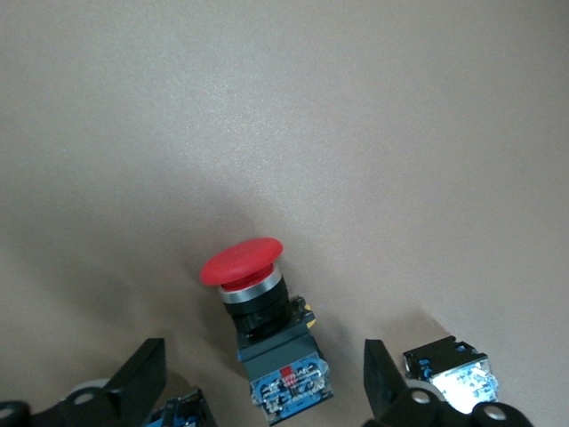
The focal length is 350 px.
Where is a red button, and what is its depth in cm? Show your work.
Position in the image: (244, 264)
Opposite edges: (203, 282), (282, 249)
Apparent size = √((282 - 203)² + (282 - 249)²) = 86 px
Actual size ≈ 3.7 cm
Depth = focal length × actual size / apparent size = 350 × 3.7 / 86 = 15.1 cm
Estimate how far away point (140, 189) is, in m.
0.164
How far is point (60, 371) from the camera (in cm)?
16.4
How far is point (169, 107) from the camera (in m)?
0.164
